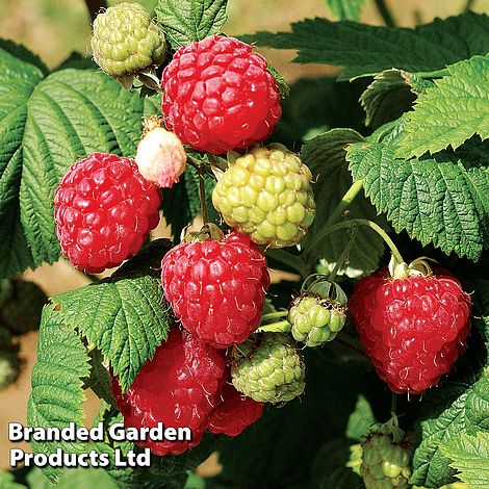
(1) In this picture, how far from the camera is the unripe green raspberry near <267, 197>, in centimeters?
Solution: approx. 26.3cm
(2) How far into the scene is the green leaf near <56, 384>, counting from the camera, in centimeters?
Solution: approx. 29.0cm
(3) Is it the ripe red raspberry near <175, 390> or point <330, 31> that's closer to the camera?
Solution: the ripe red raspberry near <175, 390>
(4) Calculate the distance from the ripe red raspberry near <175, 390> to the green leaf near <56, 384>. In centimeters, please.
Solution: approx. 2.4cm
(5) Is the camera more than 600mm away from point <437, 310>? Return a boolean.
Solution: false
